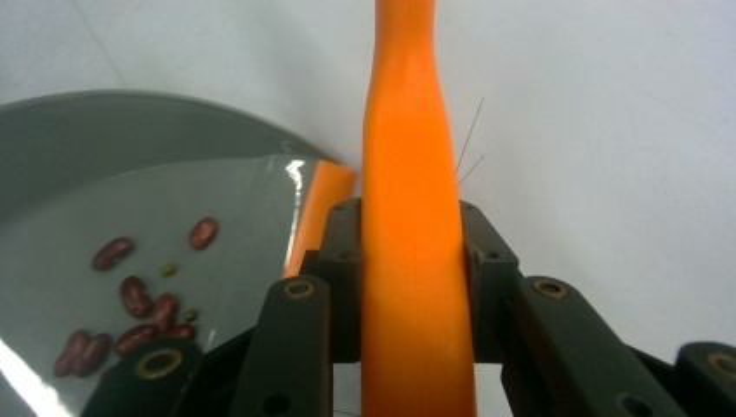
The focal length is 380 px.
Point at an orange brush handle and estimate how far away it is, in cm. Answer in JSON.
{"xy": [417, 344], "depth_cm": 7.4}
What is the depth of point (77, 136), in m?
0.138
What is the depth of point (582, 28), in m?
0.185
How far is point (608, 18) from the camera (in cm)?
18.7
